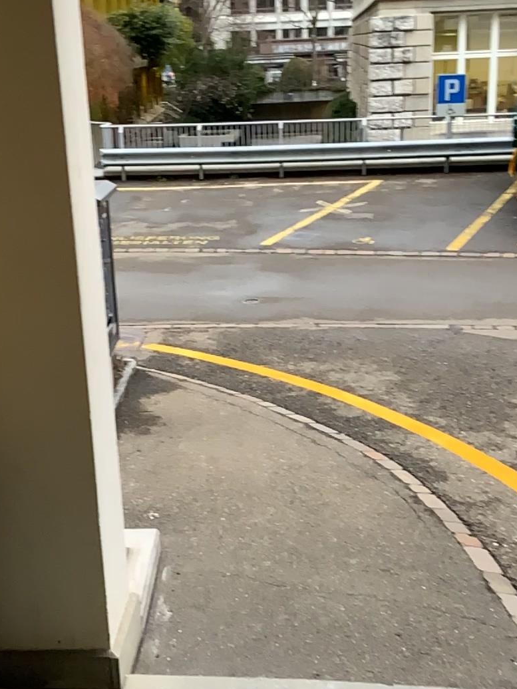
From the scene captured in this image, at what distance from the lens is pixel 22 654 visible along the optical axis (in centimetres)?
377

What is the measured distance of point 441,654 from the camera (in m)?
4.05

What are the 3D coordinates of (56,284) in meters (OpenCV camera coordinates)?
(-0.65, -0.19, 3.41)

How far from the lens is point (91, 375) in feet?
11.5

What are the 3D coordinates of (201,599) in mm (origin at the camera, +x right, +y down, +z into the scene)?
(-245, 1099, 4506)

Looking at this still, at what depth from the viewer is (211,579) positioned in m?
4.69

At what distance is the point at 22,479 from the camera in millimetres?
3569

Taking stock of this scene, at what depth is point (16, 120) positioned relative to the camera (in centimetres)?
326

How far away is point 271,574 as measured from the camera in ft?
15.5

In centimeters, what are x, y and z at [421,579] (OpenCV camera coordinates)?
(72, 104, 465)

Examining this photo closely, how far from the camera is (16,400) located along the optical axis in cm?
350

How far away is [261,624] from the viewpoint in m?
4.31
